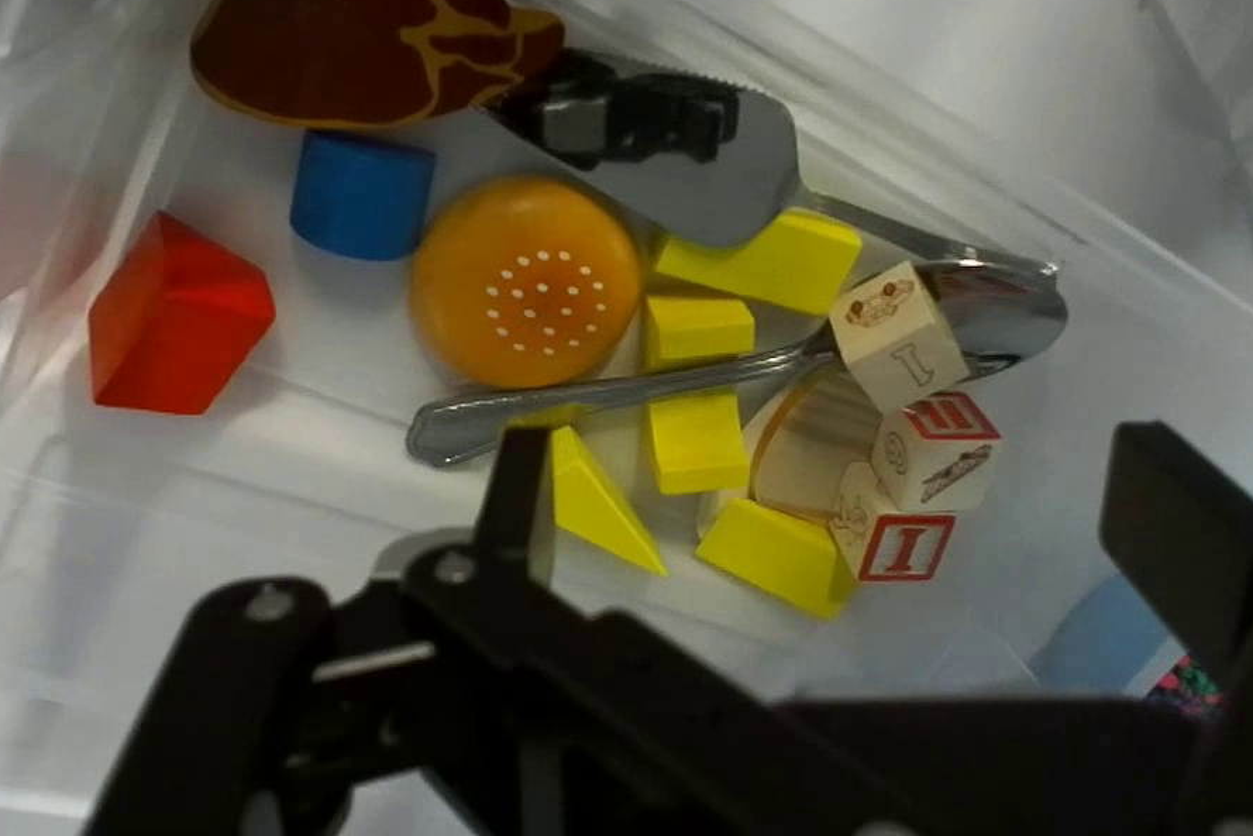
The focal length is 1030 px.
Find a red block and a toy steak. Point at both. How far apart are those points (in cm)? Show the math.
Red block: pixel (179, 316), depth: about 27.2 cm
Toy steak: pixel (341, 6), depth: about 26.0 cm
Gap across the image: about 9.0 cm
Depth gap = 27.2 - 26.0 = 1.2 cm
Distance = sqrt(gap across the image^2 + depth gap^2) = sqrt(9.0^2 + 1.2^2) = 9.1 cm
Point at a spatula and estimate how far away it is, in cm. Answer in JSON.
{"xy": [722, 167], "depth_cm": 30.2}
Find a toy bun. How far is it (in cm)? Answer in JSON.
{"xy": [525, 286], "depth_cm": 30.6}
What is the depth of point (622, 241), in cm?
31.3
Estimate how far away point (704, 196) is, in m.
0.307
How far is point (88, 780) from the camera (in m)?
0.370
